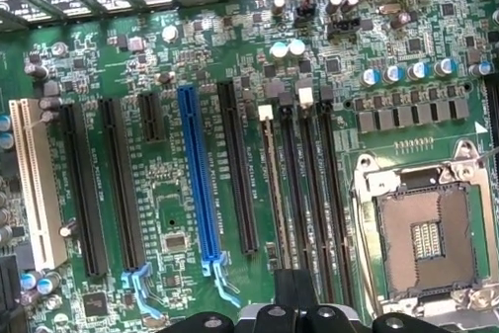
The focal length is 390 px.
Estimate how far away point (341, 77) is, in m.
0.211
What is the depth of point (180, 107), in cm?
20.1
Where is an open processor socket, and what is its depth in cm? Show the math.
Position in the image: (427, 235)
Endpoints: (359, 250), (494, 231)
Span in pixels = sqrt((494 - 359)^2 + (250 - 231)^2) = 136 px
Actual span: about 7.7 cm
Depth = focal length * actual span / span in pixels = 390 * 7.7 / 136 = 22.1 cm
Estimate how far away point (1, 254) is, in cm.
20.6
